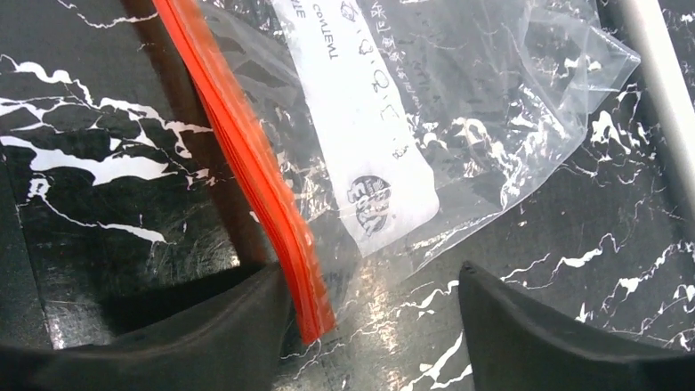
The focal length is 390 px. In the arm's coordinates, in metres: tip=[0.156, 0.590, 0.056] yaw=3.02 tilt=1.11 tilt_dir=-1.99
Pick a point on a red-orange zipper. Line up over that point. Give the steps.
Red-orange zipper: at (237, 126)
Spot straight below the gripper: (339, 269)
Gap right in the picture ≈ -0.059 m
Gap up in the picture ≈ 0.035 m
Picture right, in the arm's axes = (cos(yaw), sin(yaw)) = (cos(3.02), sin(3.02)) = (-0.993, 0.121)
Picture up, in the arm's axes = (-sin(yaw), cos(yaw)) = (-0.121, -0.993)
Move = gap right × picture right + gap up × picture up = -0.059 × (-0.993, 0.121) + 0.035 × (-0.121, -0.993) = (0.054, -0.042) m
Target = tip + move = (0.156, 0.590) + (0.054, -0.042) = (0.210, 0.548) m
Distance to move = √(0.054² + (-0.042)²) = 0.068 m
Lined up already (within 0.02 m)? 0.068 ≥ 0.02, so no
